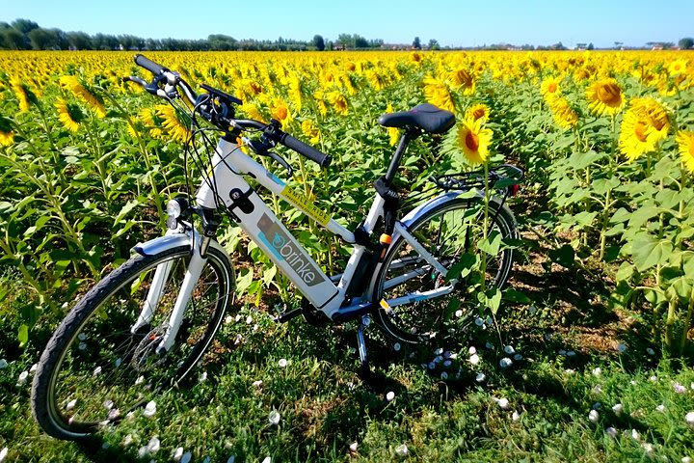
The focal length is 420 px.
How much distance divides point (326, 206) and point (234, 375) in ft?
4.15

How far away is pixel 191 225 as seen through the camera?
1844mm

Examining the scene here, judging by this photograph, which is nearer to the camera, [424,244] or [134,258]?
[134,258]

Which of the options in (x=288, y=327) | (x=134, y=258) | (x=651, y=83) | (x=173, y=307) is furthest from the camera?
(x=651, y=83)

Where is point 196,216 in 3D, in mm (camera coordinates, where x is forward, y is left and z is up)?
(2676, 964, 95)

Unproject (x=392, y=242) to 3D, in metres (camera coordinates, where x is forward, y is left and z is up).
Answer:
(2.30, -0.25, -0.06)

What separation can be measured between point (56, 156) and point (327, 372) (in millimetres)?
2637

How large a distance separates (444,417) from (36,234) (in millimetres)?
3510

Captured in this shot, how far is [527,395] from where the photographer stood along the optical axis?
2107 millimetres

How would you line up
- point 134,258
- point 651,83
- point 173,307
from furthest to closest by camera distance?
point 651,83, point 173,307, point 134,258

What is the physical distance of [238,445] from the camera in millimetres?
1930

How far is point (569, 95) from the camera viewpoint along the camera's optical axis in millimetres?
4512

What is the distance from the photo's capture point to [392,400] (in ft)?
7.06

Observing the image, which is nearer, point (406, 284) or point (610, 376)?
point (610, 376)

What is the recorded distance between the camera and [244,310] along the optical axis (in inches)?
110

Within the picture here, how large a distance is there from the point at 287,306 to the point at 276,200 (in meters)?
0.80

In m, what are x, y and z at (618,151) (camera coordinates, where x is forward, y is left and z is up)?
(3.37, -2.18, 0.64)

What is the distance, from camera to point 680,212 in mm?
1989

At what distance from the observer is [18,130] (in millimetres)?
2412

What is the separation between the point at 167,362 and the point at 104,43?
156 ft

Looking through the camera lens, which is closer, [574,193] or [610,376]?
[610,376]

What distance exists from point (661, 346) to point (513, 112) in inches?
146

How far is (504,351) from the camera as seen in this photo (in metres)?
2.43
